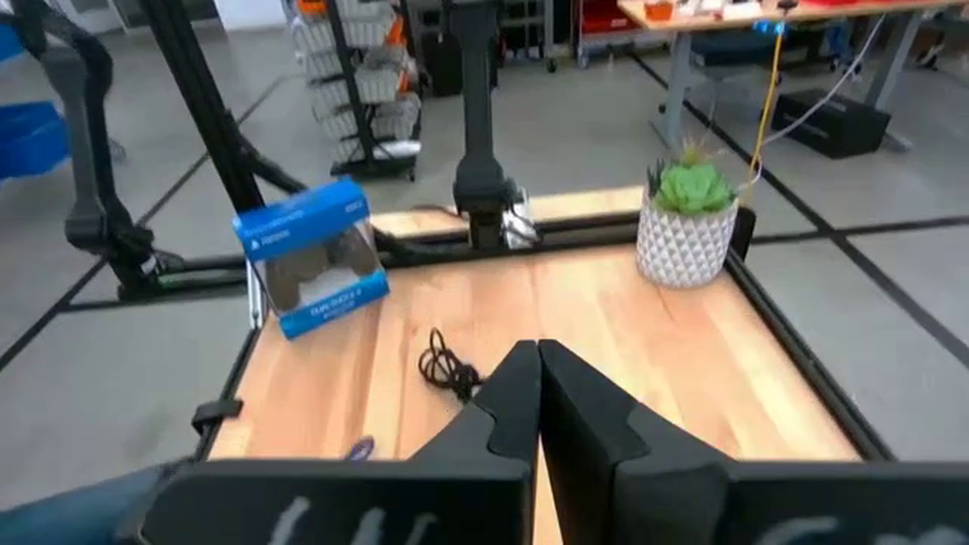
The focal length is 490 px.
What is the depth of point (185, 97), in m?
0.620
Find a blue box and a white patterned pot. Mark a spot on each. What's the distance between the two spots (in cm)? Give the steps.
Blue box: at (305, 235), depth: about 63.5 cm
White patterned pot: at (682, 241), depth: about 66.4 cm
Difference across the image: about 50.1 cm
Depth difference = 66.4 - 63.5 = 2.9 cm
Total distance = sqrt(difference across the image^2 + depth difference^2) = sqrt(50.1^2 + 2.9^2) = 50.2 cm
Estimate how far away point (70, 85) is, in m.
0.670
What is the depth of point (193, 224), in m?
2.573
